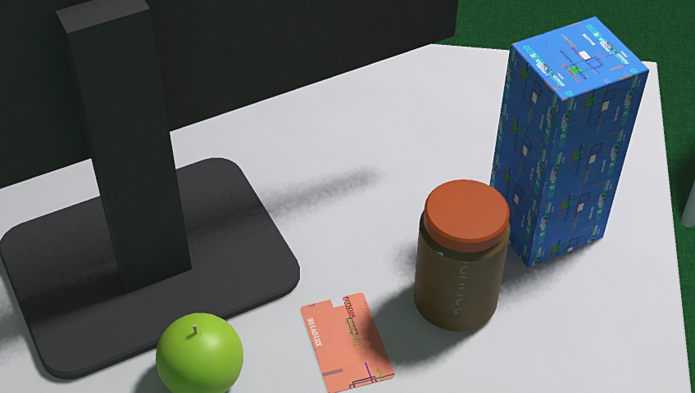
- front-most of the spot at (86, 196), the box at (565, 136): the box at (565, 136)
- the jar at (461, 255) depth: 0.800 m
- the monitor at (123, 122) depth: 0.757 m
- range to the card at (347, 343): 0.864 m
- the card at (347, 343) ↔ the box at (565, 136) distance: 0.235 m
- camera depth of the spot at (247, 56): 0.806 m
